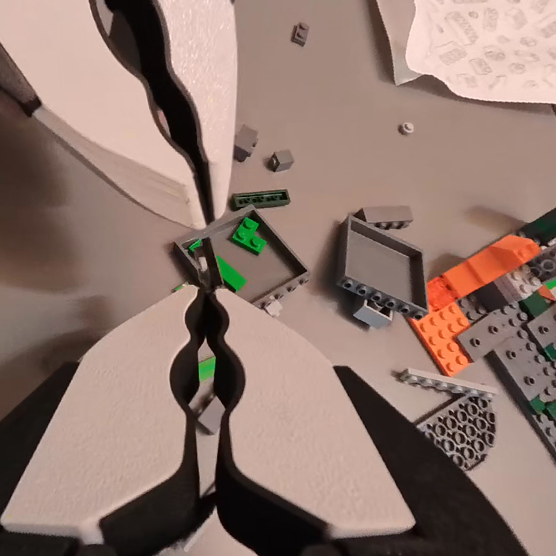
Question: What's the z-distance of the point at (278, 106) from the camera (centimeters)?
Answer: The point at (278, 106) sits about 27.6 centimeters away.

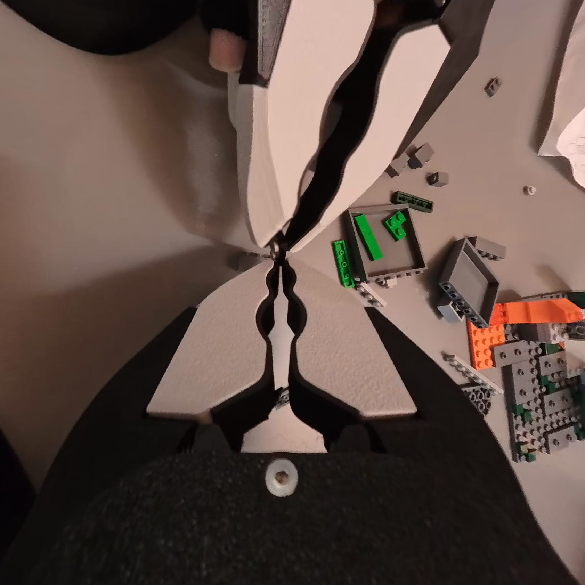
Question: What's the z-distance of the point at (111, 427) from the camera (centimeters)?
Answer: The point at (111, 427) sits about 6.1 centimeters away.

